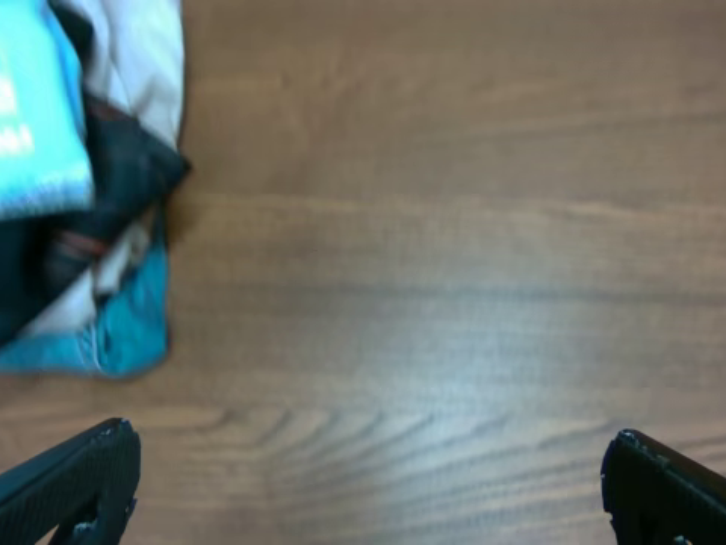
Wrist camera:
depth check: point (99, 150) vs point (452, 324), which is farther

That's point (452, 324).

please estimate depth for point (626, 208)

It's roughly 37.6 centimeters from the lens.

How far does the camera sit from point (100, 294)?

Roughly 31.5 centimeters from the viewpoint.

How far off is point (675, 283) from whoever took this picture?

35.2 centimeters.

